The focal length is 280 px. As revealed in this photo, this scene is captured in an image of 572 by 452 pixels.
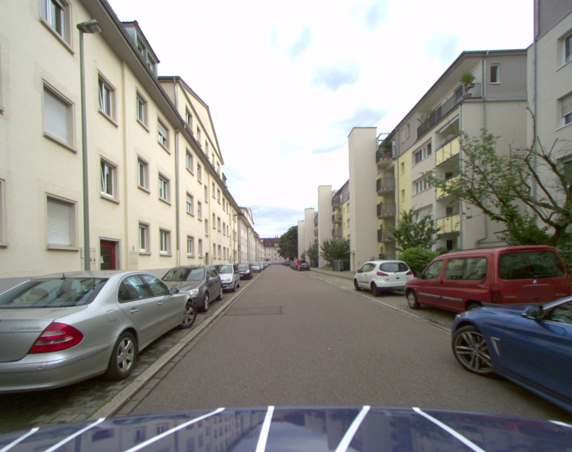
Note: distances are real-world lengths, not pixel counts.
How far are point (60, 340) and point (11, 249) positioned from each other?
567 cm

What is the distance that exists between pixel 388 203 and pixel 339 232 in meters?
24.7

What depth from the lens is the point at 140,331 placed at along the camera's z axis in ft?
13.2

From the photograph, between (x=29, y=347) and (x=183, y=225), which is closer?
(x=29, y=347)

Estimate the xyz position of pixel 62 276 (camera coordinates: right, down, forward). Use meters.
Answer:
(-6.57, 1.47, 7.87)

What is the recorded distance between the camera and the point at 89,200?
31.0 ft

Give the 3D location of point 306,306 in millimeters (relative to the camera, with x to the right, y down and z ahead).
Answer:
(725, 2871, 9859)

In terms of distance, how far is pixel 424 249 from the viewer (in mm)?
20863

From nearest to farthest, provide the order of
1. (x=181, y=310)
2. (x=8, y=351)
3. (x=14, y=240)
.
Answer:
(x=8, y=351) → (x=181, y=310) → (x=14, y=240)

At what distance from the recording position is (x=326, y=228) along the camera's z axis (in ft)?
186

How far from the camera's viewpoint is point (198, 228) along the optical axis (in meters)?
22.4

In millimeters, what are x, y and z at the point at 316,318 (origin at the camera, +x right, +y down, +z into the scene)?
(891, 2635, 7857)

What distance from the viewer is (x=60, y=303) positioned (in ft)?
14.4

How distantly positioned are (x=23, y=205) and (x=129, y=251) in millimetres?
5127

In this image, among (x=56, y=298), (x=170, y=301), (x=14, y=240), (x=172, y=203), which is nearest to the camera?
(x=56, y=298)

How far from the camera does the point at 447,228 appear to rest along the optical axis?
73.5 ft

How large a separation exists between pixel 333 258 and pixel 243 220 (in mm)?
23806

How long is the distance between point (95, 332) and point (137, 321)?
0.87 metres

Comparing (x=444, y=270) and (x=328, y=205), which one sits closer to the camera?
(x=444, y=270)

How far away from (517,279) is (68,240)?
12.1 meters

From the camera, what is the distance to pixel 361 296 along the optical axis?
41.5 feet

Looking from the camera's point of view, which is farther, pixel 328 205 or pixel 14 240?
pixel 328 205

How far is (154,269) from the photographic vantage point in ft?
46.3
